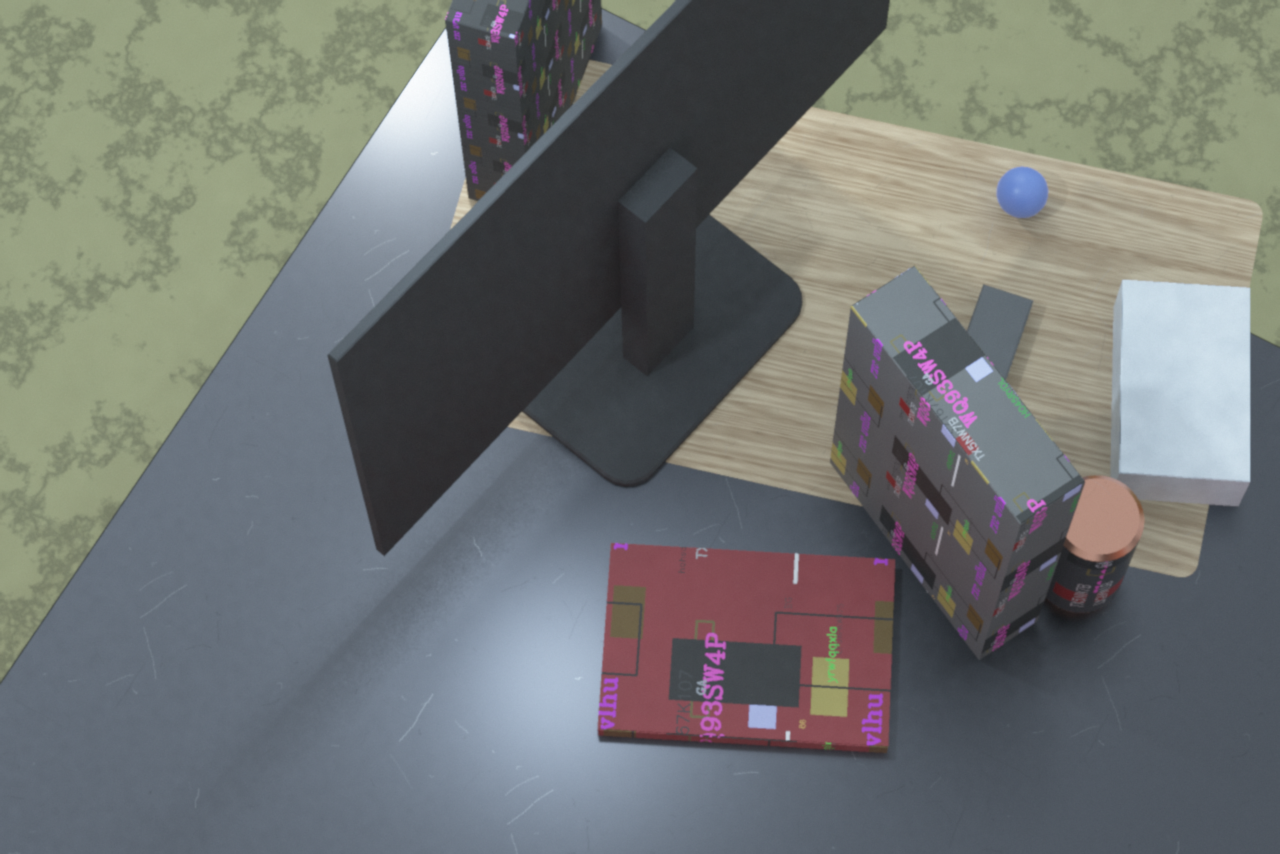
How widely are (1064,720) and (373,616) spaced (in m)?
0.52

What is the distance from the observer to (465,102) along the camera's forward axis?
2300 millimetres

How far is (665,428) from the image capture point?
2369 mm

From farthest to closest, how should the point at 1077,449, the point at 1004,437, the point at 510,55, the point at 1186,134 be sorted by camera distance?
1. the point at 1186,134
2. the point at 1077,449
3. the point at 510,55
4. the point at 1004,437

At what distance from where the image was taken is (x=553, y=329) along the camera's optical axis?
2214 millimetres

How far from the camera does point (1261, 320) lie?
10.404 ft

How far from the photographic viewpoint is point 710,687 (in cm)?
228.6

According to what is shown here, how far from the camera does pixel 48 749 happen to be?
90.04 inches

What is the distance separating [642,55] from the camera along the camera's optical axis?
199.7 centimetres

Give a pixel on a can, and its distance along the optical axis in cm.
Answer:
(1097, 546), 221.1 cm

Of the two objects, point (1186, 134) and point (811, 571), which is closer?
point (811, 571)

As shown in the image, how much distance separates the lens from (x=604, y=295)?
88.93 inches

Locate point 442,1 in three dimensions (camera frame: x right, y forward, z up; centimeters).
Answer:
(-21.1, 331.9, 45.5)

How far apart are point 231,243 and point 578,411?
3.069ft

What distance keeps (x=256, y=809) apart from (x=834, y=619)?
0.45 m

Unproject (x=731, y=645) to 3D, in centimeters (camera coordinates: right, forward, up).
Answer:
(6.8, 229.8, -16.2)

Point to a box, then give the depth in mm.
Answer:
[950, 462], 2098 mm

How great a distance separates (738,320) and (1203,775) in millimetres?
494

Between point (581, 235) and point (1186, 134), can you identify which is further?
point (1186, 134)
